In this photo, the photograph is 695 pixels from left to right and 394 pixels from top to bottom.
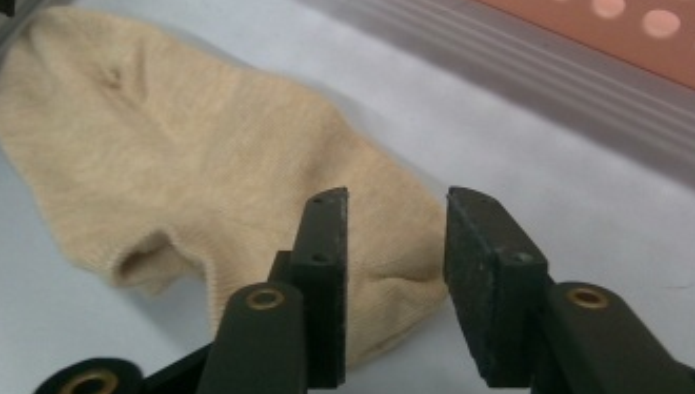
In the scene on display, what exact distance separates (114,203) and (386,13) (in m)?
0.119

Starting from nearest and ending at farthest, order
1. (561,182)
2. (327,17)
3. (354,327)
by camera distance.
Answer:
(354,327), (561,182), (327,17)

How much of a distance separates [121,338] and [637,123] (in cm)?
17.8

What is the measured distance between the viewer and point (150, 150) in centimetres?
16.3

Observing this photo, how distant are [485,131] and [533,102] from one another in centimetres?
1.9

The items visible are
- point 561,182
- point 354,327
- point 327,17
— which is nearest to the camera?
point 354,327

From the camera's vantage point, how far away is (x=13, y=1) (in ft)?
0.500

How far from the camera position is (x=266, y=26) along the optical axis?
18.4 centimetres

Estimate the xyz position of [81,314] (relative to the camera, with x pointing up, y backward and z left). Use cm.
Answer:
(-4.0, -15.7, 9.0)

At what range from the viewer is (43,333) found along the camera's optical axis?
15.8 cm

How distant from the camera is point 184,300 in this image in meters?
0.147

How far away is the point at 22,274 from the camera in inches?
6.60

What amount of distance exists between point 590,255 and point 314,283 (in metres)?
0.094

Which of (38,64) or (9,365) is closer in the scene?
(9,365)

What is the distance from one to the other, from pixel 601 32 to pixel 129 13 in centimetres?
18.8

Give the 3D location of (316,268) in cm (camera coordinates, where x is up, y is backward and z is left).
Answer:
(-1.1, -7.3, 0.5)

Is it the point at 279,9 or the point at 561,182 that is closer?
the point at 561,182

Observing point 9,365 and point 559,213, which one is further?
point 9,365

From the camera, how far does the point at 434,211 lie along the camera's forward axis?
5.23 inches

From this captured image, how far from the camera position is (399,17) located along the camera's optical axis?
0.172 meters

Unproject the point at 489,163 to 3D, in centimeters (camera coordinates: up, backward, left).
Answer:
(1.1, -14.5, -4.5)

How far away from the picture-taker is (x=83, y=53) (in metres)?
0.191

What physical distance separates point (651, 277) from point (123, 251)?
148 mm
